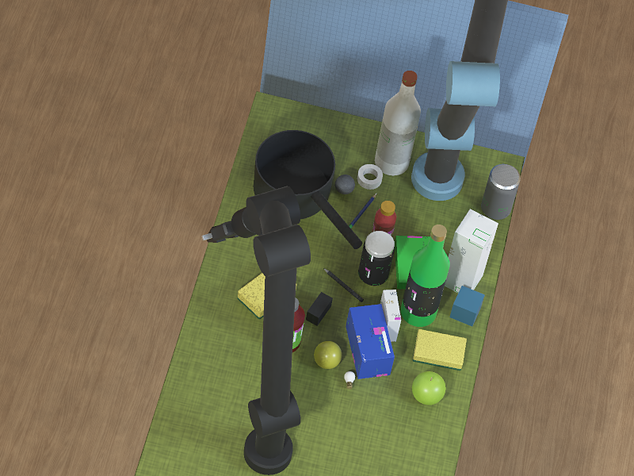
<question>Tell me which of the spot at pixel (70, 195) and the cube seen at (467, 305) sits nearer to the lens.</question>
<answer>the cube seen at (467, 305)</answer>
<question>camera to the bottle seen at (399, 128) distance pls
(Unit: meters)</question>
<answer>4.52 meters</answer>
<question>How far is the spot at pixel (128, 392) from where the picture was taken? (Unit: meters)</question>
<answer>5.31 meters</answer>
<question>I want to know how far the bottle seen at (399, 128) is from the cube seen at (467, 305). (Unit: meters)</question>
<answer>0.40 meters</answer>
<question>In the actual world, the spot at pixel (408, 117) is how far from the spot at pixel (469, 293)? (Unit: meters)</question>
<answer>0.39 meters</answer>
